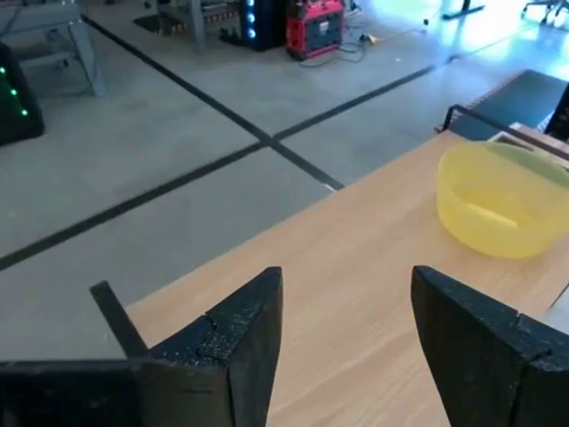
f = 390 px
Prompt: How much space is there between your fingertips and the yellow bowl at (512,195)?
Response: 321 mm

